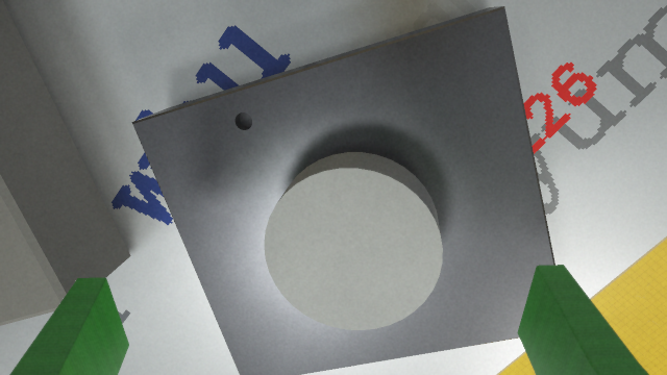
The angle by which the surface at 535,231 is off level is 0 degrees.
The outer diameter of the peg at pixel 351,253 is 3.9 centimeters.
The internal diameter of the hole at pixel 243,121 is 0.4 centimeters.
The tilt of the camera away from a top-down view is 21 degrees.
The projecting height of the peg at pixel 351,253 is 1.3 centimeters.
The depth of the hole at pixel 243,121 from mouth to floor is 0.4 centimeters.
